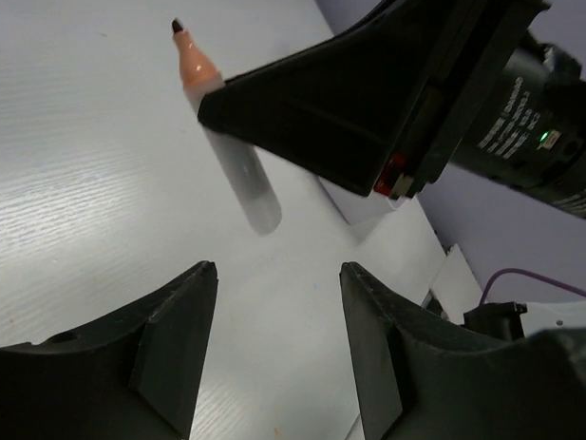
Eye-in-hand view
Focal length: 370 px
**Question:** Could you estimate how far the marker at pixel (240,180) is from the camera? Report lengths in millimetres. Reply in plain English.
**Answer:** The distance between the lens and the marker at pixel (240,180) is 175 mm.

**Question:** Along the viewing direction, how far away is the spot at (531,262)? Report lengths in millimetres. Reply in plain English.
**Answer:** Relative to the camera, the spot at (531,262) sits at a depth of 683 mm.

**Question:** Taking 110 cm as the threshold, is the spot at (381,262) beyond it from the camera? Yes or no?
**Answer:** no

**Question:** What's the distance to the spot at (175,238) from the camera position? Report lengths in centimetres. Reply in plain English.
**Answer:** Relative to the camera, the spot at (175,238) sits at a depth of 31.4 cm.

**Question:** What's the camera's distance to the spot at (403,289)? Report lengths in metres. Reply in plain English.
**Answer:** The spot at (403,289) lies at roughly 0.551 m from the camera.

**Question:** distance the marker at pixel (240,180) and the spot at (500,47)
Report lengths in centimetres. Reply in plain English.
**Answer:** The estimated distance from the spot at (500,47) to the marker at pixel (240,180) is 11.5 cm.

